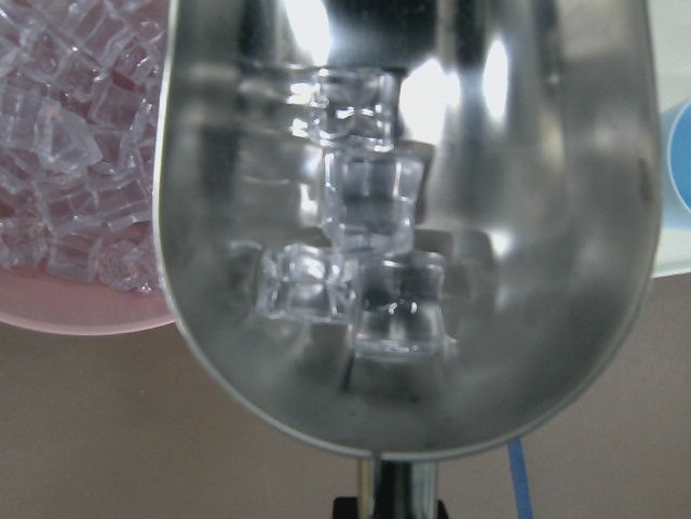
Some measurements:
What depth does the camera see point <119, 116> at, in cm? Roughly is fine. 23 centimeters
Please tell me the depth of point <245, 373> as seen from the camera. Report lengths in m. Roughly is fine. 0.10 meters
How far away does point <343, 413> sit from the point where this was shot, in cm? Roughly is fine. 10 centimeters
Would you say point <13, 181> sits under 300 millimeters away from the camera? yes
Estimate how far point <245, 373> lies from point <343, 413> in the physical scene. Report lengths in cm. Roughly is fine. 2 centimeters
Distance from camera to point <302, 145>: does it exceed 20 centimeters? no
